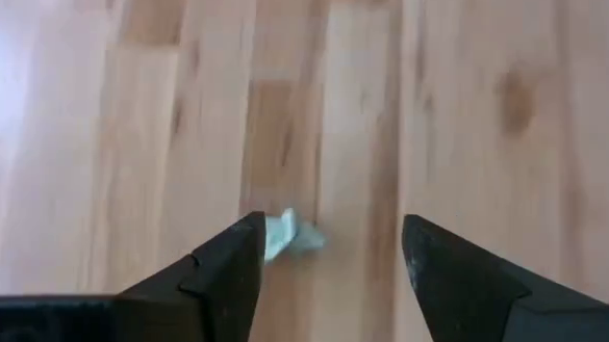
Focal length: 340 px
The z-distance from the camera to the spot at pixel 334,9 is 207 mm.
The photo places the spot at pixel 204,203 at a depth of 193 mm.
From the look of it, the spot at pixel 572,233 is 180 mm from the camera.
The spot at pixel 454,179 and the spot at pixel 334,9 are 124 mm apart.
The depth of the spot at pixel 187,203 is 193 mm.
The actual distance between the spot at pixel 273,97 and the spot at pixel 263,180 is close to 50 mm.
